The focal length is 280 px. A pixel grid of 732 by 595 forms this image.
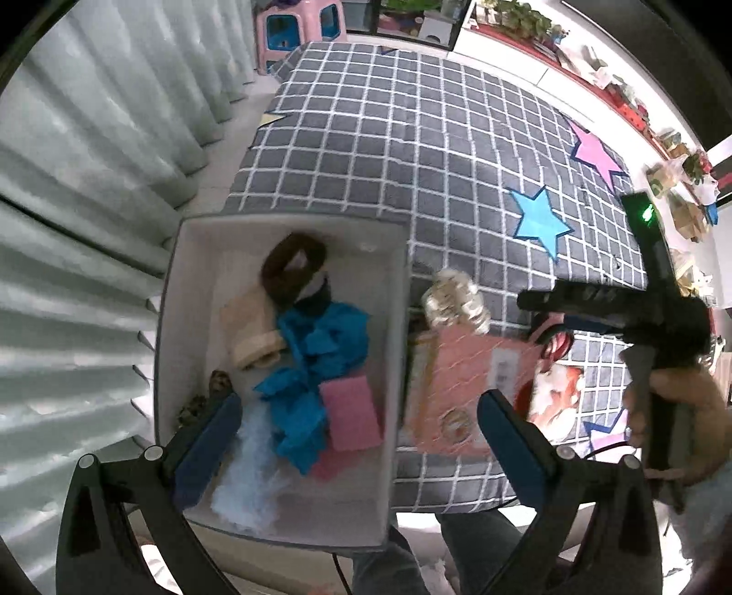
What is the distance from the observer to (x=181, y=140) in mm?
687

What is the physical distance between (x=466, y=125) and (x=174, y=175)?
0.87m

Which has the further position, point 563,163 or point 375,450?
point 563,163

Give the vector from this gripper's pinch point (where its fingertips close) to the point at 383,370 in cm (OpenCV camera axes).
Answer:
(2.5, 2.5, 15.0)

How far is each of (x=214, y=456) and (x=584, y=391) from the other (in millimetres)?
455

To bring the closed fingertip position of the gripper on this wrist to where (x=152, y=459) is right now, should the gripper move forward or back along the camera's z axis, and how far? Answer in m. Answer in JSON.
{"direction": "back", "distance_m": 0.072}

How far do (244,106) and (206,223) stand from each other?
1168 mm

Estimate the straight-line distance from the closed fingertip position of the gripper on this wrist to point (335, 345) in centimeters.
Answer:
11.7

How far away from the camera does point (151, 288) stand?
2.367 feet

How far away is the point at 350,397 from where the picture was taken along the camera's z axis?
23.9cm

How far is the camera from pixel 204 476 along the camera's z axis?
72 mm

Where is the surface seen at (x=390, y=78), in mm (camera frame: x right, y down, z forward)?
(53, -393, 350)

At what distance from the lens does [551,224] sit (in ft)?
1.10

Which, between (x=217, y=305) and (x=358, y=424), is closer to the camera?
(x=358, y=424)

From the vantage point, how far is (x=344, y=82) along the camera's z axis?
1.124ft

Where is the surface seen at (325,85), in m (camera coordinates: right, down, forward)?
(-0.053, -0.360, 0.339)

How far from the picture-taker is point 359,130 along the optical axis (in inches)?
13.04

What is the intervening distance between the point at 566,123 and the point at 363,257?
1.821 ft

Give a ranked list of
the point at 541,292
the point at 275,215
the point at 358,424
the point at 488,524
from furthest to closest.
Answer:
1. the point at 488,524
2. the point at 358,424
3. the point at 275,215
4. the point at 541,292

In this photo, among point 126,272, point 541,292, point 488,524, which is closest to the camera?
point 541,292

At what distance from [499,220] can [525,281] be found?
0.09 metres

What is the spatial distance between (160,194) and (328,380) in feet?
2.93

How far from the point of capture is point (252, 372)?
277mm

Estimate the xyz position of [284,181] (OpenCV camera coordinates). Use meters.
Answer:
(-0.093, -0.162, 0.314)

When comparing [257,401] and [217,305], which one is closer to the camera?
[257,401]

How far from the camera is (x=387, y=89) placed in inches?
13.61

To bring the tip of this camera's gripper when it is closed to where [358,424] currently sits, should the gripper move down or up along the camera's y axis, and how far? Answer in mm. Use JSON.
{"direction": "down", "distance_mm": 66}
